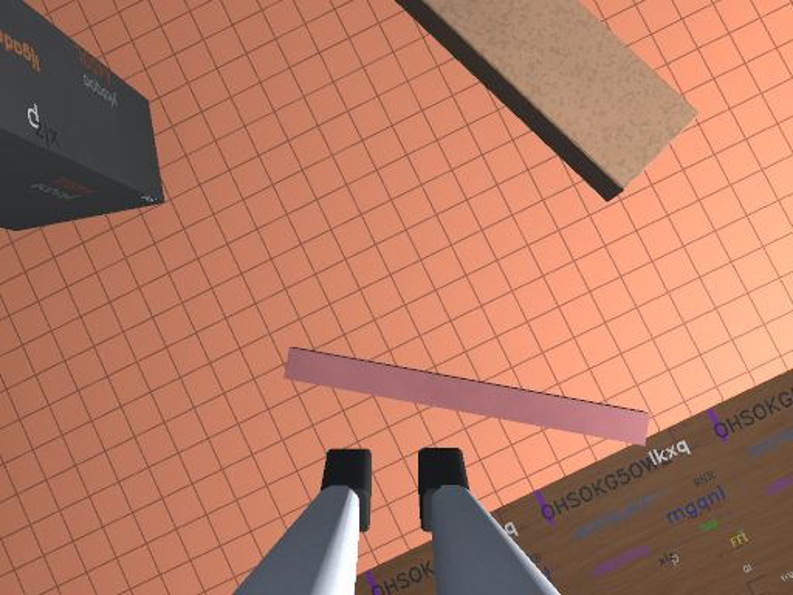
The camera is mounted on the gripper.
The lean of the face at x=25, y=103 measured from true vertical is 0°.
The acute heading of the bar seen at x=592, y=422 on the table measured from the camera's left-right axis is 10°.
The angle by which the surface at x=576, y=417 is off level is 0°.
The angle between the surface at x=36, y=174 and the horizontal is 90°.
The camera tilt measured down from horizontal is 86°.
